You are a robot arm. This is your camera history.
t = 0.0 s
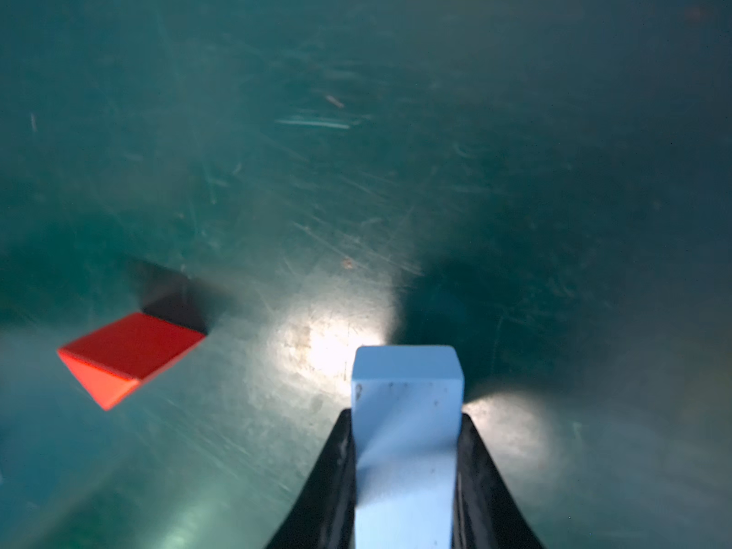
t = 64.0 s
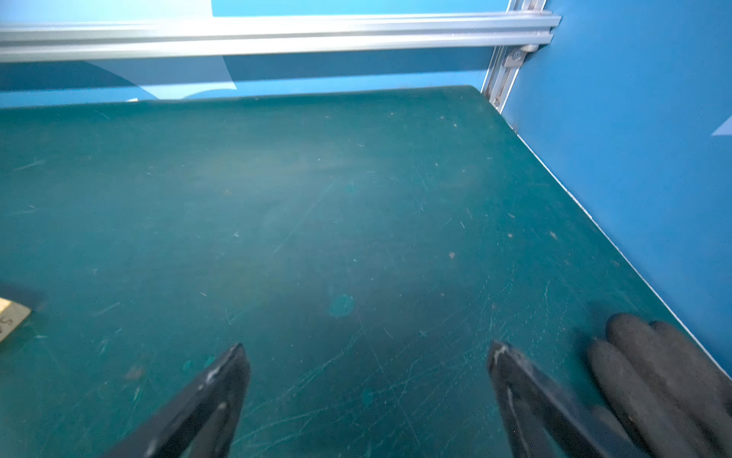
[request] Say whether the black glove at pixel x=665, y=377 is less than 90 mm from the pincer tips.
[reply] Nope
